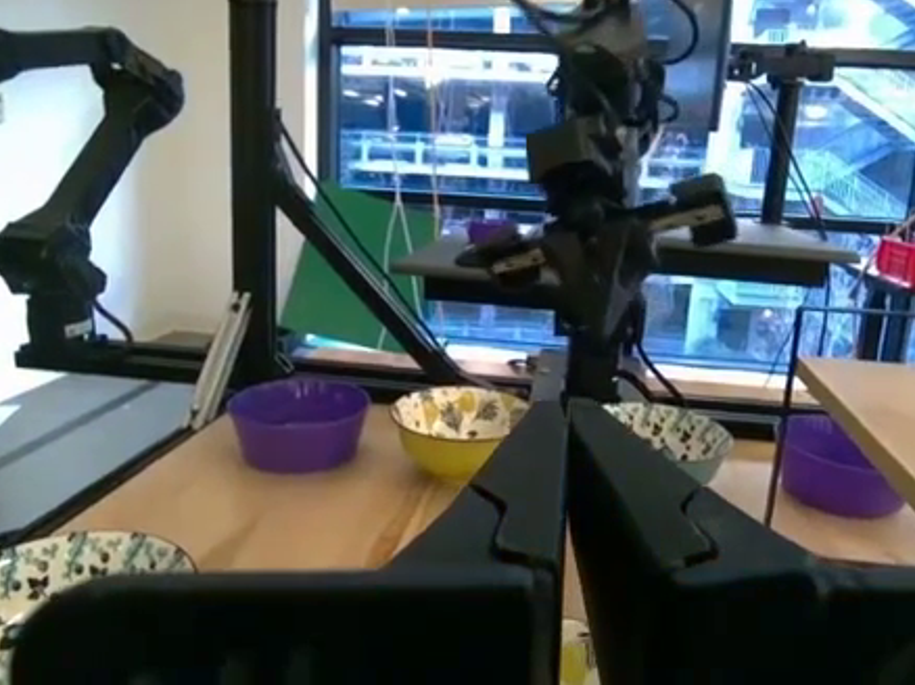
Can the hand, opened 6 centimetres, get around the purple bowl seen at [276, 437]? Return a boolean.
false
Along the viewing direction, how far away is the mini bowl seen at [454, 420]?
approximately 62.0 centimetres
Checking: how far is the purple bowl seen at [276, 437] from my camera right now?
approximately 54.7 centimetres
